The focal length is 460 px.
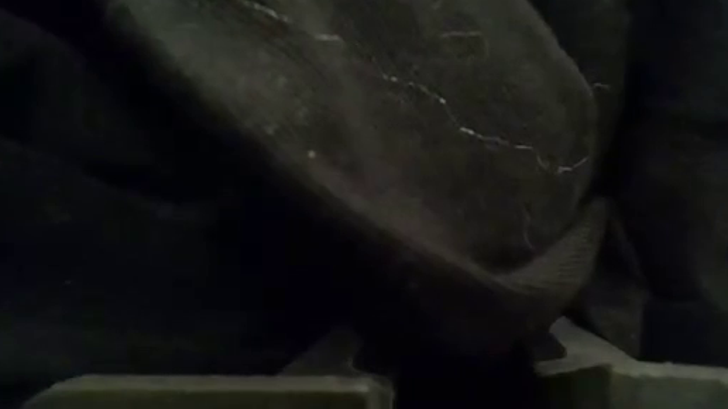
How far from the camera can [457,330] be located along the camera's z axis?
0.262 ft

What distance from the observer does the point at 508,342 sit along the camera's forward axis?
7.3 centimetres

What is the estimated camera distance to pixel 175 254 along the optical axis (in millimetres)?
96

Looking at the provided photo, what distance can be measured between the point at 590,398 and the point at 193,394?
39 mm

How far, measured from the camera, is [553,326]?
74 millimetres

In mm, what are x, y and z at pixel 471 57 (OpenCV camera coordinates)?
(23, -31, 95)

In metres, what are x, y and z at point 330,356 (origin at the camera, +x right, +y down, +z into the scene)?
(-0.004, 0.021, 0.063)

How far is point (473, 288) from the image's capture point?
79 mm

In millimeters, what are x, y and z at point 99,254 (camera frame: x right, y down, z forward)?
(-54, 10, 95)

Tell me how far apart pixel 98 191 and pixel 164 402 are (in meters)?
0.07

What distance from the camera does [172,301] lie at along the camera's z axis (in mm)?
98

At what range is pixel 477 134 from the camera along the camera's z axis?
0.313 feet

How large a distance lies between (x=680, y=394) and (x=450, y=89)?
2.78 inches

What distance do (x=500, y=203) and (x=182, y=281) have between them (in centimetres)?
6.8

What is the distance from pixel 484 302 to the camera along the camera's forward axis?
0.08 metres

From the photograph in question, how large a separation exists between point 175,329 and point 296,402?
73 mm

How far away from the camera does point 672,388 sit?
37 millimetres
